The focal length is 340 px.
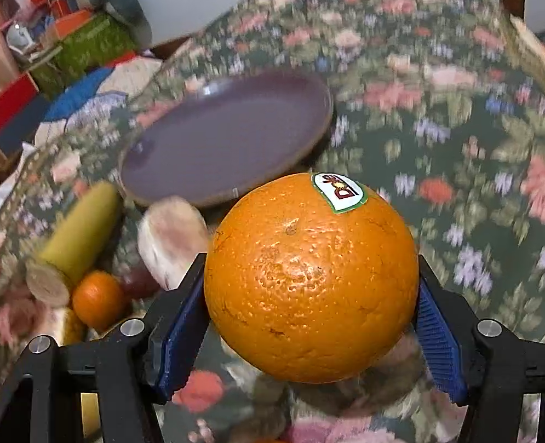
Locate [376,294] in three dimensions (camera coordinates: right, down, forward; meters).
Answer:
(0.026, 0.019, 0.081)

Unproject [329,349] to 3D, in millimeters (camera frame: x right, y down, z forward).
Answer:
(14, 33, 81)

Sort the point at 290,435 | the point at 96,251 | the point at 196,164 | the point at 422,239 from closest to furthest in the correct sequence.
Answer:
the point at 290,435, the point at 422,239, the point at 96,251, the point at 196,164

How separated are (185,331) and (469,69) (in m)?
0.352

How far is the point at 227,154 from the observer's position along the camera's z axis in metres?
0.280

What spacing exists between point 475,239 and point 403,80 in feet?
0.624

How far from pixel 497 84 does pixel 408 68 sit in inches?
3.77

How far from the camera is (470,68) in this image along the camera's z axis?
0.929 feet

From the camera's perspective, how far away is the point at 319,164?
23.5 cm

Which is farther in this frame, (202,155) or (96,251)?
(202,155)

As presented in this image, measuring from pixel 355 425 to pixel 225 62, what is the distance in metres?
0.445

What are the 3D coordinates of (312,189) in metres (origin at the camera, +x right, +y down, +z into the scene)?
(0.011, -0.009, 0.097)

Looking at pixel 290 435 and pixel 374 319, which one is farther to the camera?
pixel 290 435

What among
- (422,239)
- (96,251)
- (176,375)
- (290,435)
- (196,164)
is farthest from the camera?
(196,164)

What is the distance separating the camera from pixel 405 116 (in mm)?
245

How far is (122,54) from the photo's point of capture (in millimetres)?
1502

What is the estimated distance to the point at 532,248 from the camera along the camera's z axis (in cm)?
16.4

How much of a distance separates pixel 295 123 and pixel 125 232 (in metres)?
0.167

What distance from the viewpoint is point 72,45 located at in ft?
3.950

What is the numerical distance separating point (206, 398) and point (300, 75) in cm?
28.1

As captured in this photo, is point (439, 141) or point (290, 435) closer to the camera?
point (290, 435)

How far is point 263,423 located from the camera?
0.457 ft

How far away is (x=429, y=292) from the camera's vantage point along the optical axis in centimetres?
8.8
